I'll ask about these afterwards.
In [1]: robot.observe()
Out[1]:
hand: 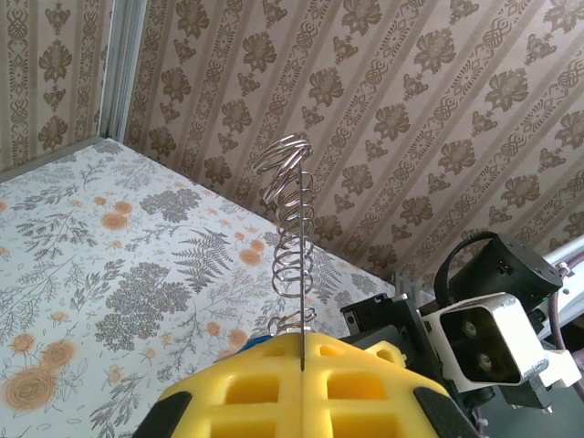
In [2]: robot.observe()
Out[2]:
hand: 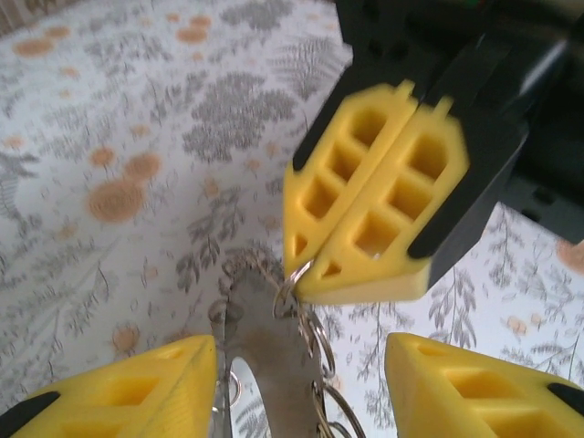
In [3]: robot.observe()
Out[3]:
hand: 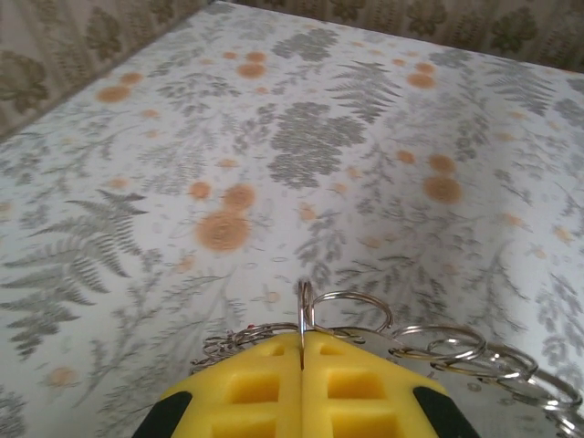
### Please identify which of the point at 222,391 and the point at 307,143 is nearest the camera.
the point at 222,391

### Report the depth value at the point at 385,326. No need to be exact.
approximately 25 cm

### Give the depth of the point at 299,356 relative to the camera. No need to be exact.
approximately 8 cm

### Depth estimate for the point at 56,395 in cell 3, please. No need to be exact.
approximately 22 cm

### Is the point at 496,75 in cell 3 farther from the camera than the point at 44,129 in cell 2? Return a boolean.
true

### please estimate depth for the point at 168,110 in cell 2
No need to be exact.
approximately 37 cm

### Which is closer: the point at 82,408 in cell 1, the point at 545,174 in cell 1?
the point at 82,408 in cell 1

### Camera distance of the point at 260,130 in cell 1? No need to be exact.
approximately 74 cm

